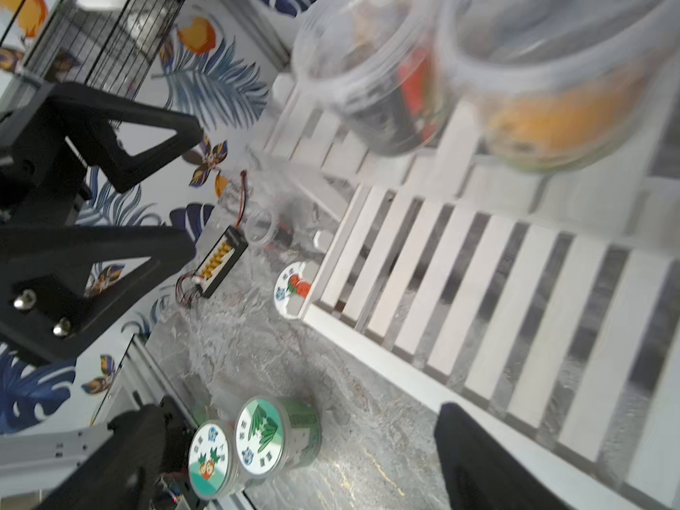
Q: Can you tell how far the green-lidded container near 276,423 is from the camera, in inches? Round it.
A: ~16 in
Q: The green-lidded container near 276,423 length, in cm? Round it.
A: ~11 cm
